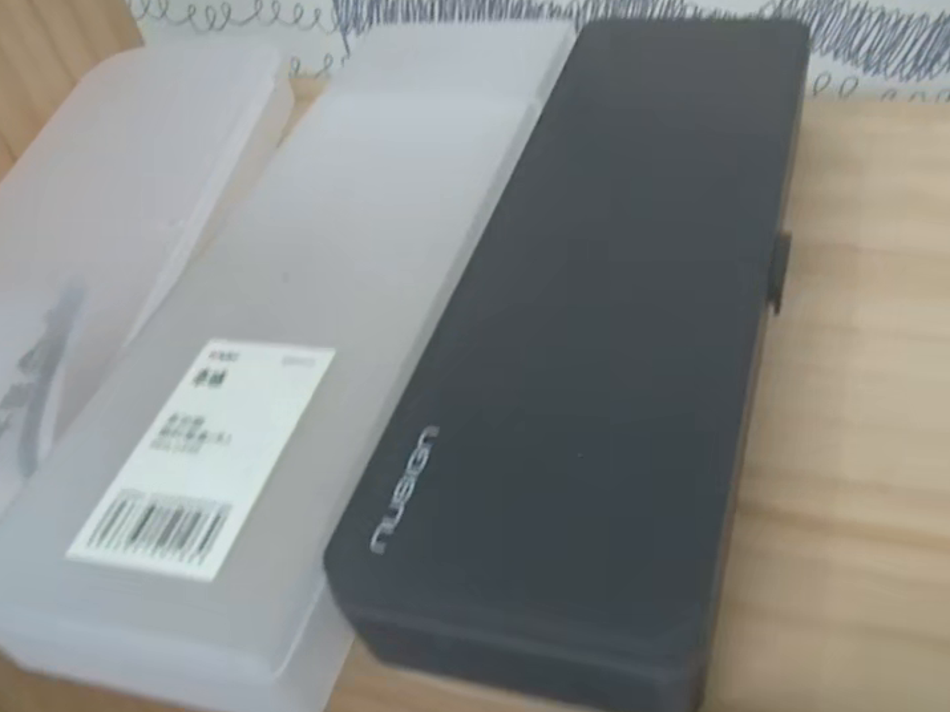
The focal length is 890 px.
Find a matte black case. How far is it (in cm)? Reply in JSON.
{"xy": [528, 549], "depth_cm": 15.3}
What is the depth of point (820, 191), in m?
0.249
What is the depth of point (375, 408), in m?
0.180
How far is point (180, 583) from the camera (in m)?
0.158
